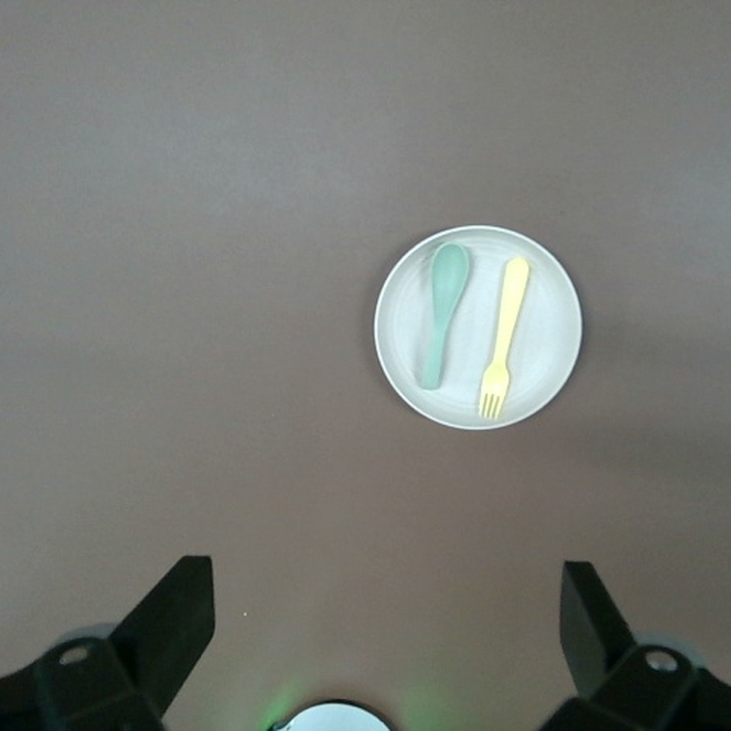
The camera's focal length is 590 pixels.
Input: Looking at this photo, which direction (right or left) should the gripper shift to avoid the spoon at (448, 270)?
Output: Left.
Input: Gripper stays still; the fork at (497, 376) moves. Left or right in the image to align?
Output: Left.
